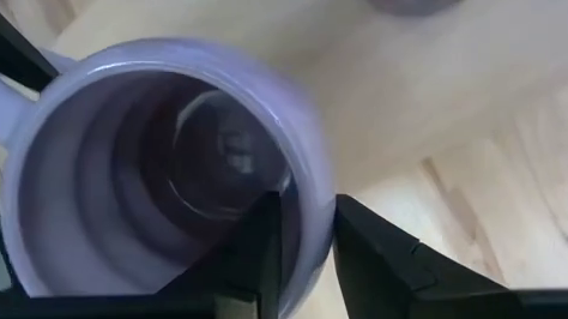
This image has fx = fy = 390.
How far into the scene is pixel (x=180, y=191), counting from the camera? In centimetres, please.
14.3 centimetres
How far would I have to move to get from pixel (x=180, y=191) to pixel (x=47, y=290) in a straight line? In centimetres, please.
5.4 centimetres
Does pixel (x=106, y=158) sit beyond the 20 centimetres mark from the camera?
No
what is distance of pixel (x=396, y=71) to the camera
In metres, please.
0.190 metres
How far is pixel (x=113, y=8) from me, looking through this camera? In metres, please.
0.261 metres
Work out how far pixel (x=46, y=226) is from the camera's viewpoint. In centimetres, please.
10.3 centimetres
